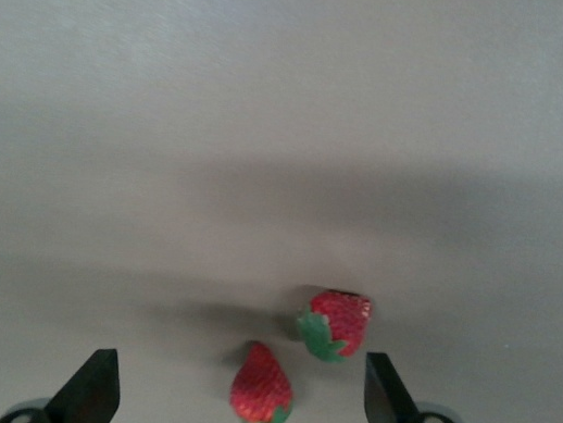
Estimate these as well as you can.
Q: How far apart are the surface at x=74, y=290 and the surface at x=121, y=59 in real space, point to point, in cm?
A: Approx. 11.6 cm.
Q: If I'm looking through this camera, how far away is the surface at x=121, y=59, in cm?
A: Approx. 18.4 cm.
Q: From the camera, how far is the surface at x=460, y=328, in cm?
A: Approx. 21.3 cm.
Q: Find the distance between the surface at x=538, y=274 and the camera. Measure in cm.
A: Approx. 20.5 cm.
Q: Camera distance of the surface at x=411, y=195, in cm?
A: Approx. 19.7 cm.
